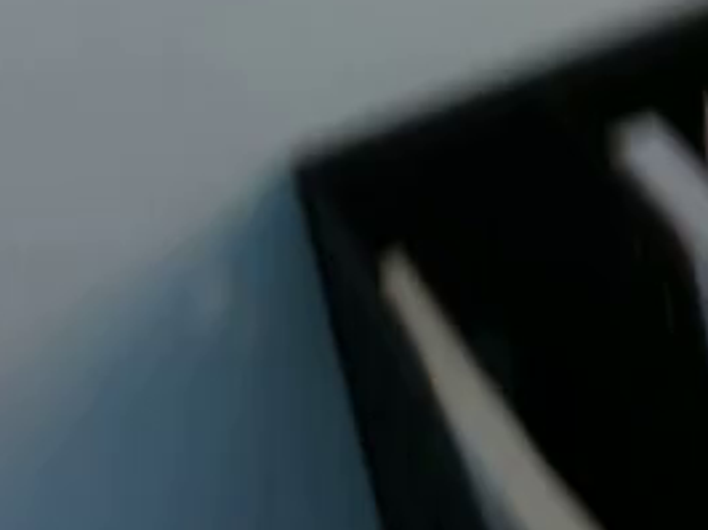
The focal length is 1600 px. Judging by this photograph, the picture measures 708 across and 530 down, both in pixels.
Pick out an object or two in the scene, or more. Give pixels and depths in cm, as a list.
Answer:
- stand (507, 185): 56.0 cm

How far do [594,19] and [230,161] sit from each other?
0.15 m

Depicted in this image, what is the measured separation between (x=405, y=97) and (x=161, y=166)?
0.09 m

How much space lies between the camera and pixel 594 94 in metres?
0.55

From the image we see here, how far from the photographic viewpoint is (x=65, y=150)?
1.723ft

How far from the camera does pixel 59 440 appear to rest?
0.60m

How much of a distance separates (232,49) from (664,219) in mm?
150

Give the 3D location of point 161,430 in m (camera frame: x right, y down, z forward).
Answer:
(-0.075, 0.064, 0.624)

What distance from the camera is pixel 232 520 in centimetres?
67.8

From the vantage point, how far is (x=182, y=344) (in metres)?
0.60

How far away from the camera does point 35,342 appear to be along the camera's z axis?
1.868ft

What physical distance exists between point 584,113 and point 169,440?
0.21 metres

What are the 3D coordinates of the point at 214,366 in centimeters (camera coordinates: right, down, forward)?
(-5.3, 3.9, 61.5)

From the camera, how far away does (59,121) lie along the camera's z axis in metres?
0.52

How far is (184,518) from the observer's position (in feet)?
2.17
